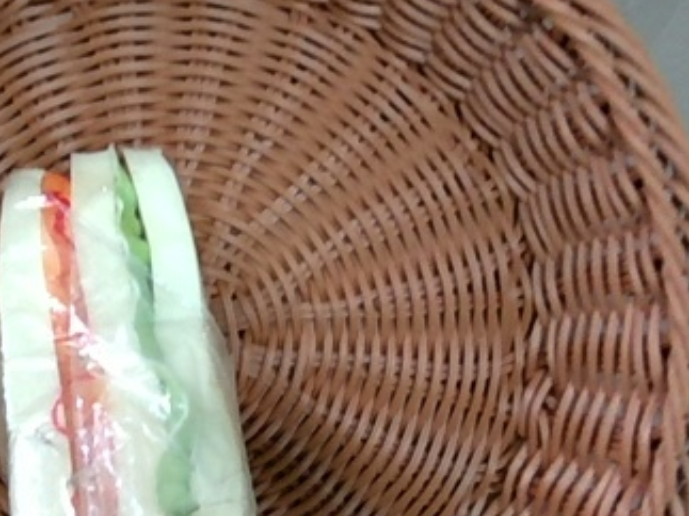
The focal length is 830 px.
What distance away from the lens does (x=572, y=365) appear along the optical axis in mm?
252

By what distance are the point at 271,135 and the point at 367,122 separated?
0.030m

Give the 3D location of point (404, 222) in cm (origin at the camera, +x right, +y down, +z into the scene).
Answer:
(1.8, -1.1, 25.5)

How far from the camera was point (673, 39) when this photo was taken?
0.281 meters

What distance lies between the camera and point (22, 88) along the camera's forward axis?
0.785 feet

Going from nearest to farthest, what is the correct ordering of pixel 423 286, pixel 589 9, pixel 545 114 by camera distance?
1. pixel 589 9
2. pixel 545 114
3. pixel 423 286

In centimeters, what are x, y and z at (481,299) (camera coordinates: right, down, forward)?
(4.1, 1.3, 26.0)

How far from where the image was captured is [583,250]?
245mm

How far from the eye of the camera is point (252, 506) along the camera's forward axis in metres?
0.177

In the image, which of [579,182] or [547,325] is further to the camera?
[547,325]

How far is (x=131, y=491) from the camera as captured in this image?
16.6cm

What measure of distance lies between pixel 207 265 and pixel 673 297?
0.421 feet

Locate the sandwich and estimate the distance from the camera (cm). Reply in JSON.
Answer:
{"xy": [126, 455], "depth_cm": 17.1}

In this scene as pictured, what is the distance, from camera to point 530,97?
0.236 m

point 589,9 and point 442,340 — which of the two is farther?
point 442,340

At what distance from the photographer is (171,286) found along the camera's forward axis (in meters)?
0.201

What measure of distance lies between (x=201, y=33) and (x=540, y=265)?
12.5 centimetres

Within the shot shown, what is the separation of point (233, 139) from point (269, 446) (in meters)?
0.095
